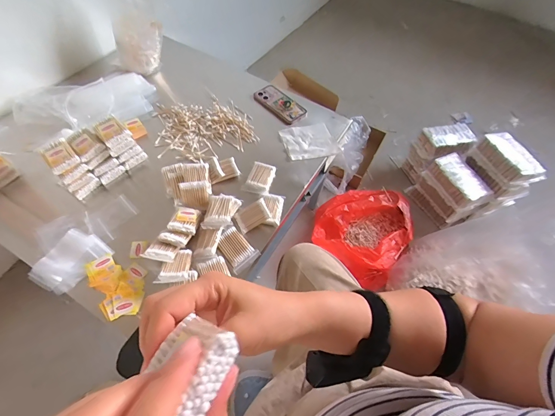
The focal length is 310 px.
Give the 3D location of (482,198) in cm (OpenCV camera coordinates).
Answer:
(69.9, -3.3, 106.3)

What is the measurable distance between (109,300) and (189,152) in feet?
1.257

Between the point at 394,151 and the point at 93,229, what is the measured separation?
1.320m

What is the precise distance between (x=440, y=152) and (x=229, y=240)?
0.927 metres

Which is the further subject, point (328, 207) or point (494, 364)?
point (328, 207)

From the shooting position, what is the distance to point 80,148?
67.5 cm

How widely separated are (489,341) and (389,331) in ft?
0.276

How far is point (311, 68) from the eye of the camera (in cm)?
176.5

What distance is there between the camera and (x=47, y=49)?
0.852 metres

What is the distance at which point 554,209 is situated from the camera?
0.781 m

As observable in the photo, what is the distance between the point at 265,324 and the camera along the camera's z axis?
0.779 ft

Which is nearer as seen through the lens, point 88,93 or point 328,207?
point 88,93

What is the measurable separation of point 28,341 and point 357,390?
1171 millimetres

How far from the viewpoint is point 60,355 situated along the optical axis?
1091mm

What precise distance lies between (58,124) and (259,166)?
0.509 meters

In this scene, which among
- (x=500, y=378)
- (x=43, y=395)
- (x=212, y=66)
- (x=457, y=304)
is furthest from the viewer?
(x=43, y=395)

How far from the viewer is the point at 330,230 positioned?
1.153 metres

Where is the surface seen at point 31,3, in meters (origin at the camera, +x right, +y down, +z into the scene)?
(-0.625, -0.521, 0.791)

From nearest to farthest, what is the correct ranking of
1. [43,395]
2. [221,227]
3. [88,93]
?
[221,227] → [88,93] → [43,395]

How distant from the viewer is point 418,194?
50.34 inches

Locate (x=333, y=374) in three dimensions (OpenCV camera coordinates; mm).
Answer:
(56, 167, 313)

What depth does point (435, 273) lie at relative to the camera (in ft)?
3.097

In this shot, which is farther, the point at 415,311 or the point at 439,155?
the point at 439,155
